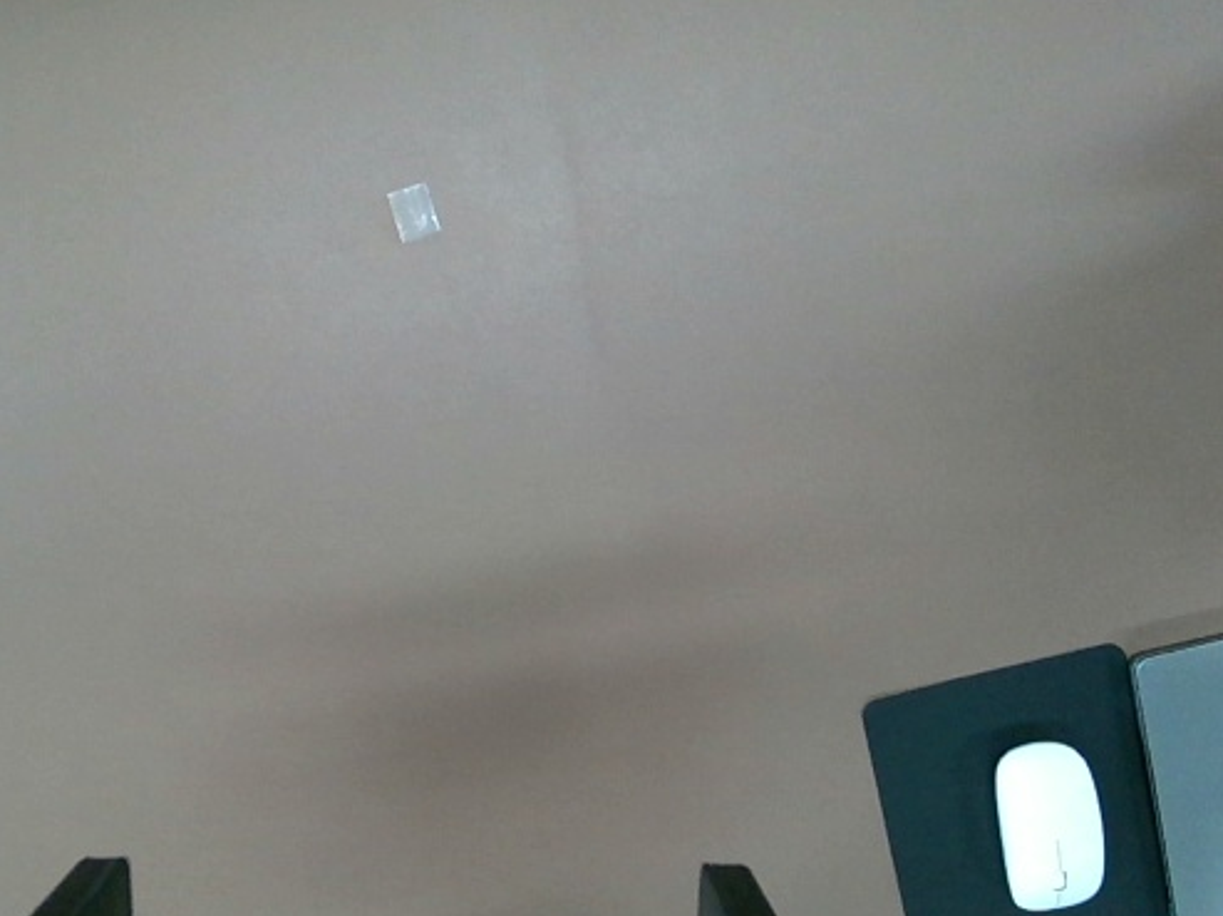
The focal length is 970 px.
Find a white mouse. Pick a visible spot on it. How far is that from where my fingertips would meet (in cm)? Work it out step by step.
Where the fingertips would meet: at (418, 883), depth ≈ 16.4 cm
White mouse: at (1048, 800), depth ≈ 59.2 cm
Ahead = object depth − fingertip depth = 59.2 − 16.4 = 42.8 cm
Right of the fingertips ≈ 36.4 cm
Down from the fingertips ≈ 11.2 cm
Distance = √(ahead² + right² + down²) = √(42.8² + 36.4² + 11.2²) = 57.3 cm
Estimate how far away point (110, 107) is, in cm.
56.7
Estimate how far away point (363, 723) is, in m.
0.624
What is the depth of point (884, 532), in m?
0.584
